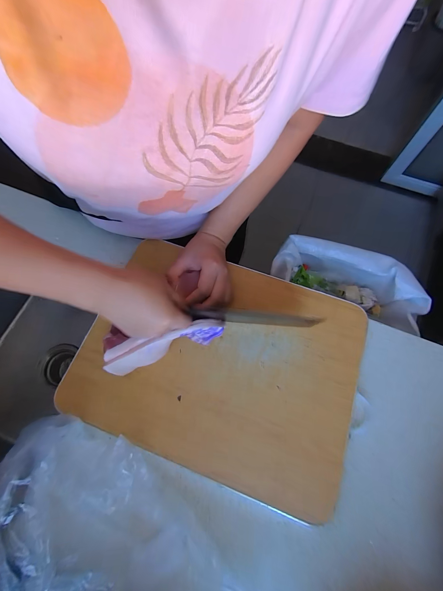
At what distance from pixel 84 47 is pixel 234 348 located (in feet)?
1.07

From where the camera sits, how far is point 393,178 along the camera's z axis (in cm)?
139.5

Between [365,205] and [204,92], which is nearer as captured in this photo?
[204,92]

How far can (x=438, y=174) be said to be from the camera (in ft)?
4.10

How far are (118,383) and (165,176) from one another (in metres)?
0.28

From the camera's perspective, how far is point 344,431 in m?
0.32

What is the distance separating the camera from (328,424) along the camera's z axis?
32.6cm

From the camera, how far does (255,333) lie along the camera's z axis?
37.2 cm

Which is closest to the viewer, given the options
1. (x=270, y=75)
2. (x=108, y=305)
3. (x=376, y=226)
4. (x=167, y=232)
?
(x=270, y=75)

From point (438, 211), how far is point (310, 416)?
1.46 meters

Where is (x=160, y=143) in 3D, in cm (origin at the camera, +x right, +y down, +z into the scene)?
(-4.2, -10.6, 17.1)

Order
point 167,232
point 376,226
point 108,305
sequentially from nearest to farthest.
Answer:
point 108,305 → point 167,232 → point 376,226

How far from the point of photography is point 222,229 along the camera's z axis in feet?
1.22

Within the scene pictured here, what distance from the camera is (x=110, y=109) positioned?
145 millimetres

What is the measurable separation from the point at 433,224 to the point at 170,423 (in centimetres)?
155.2

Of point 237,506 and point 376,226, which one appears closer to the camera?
point 237,506

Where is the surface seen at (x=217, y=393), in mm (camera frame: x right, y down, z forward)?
(-5, 136, 342)

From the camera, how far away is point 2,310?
57.9 cm

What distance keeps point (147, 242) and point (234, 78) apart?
0.30 m

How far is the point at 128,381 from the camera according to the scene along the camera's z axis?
344 mm

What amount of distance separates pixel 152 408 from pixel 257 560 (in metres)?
0.21

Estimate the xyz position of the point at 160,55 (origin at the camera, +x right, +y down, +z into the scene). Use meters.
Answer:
(-0.034, -0.134, 0.138)

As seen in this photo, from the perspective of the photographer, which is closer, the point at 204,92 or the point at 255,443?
the point at 204,92
